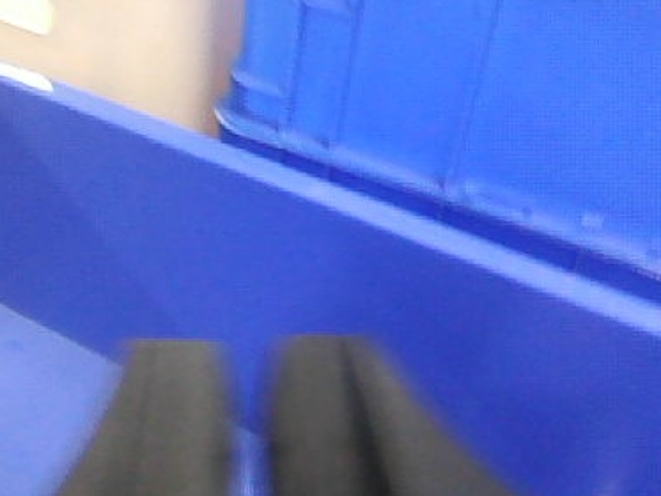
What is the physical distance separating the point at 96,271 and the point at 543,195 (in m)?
0.260

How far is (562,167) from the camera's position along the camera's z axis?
0.437 m

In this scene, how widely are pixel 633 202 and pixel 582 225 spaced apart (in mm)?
27

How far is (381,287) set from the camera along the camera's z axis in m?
0.438

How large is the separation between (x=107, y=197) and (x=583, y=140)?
0.256 metres

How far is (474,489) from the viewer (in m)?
0.083

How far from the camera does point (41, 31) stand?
1.676 feet

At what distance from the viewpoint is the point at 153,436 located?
8.8cm

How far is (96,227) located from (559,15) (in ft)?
0.913

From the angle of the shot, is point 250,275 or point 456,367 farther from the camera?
point 250,275

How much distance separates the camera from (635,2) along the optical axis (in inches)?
15.12

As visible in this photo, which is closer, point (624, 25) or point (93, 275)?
point (624, 25)

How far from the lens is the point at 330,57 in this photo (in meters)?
0.458

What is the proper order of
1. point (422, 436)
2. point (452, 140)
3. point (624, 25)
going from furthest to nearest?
point (452, 140), point (624, 25), point (422, 436)

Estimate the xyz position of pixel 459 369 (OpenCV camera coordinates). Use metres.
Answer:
(0.061, 0.058, 0.438)

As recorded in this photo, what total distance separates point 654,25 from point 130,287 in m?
0.312

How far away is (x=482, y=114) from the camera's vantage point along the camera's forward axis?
0.440 meters

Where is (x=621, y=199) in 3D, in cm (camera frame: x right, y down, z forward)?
(13.8, -2.4, 43.4)

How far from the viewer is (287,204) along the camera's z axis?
0.442 m

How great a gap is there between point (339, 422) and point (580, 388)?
34.1 centimetres

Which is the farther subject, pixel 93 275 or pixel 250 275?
pixel 93 275

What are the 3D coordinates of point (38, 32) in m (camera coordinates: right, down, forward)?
(-0.178, -0.131, 0.513)

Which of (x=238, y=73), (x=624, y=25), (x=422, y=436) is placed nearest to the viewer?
(x=422, y=436)
